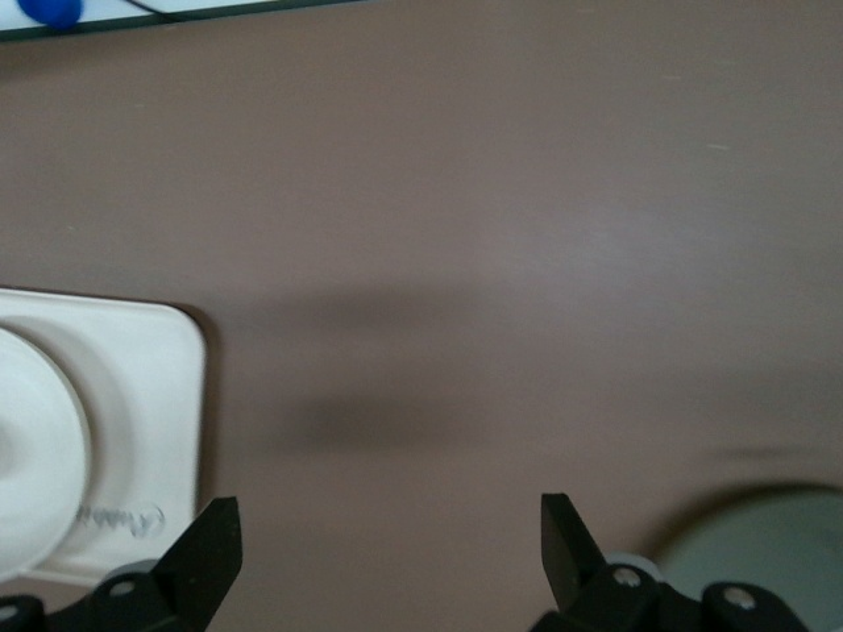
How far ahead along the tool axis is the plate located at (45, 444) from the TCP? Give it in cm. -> 23.0 centimetres
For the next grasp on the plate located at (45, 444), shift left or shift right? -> Left
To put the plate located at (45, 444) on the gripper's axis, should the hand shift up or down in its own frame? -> Down
